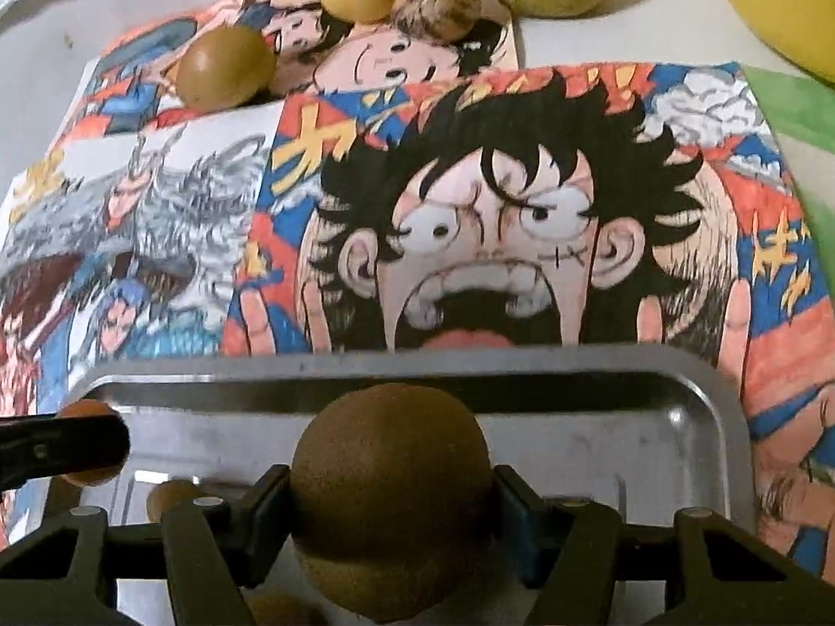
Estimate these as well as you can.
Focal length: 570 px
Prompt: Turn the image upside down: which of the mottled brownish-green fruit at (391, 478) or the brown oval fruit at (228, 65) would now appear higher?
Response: the mottled brownish-green fruit

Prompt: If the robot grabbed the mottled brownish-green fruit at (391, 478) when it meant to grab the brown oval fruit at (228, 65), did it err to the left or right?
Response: right

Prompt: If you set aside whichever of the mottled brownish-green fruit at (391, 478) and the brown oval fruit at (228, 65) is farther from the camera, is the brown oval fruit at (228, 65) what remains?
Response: no

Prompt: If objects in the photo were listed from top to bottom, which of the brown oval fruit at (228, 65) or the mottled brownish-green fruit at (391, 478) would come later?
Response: the mottled brownish-green fruit

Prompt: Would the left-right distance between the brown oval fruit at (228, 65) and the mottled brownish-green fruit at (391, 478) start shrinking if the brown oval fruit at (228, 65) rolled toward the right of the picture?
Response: yes

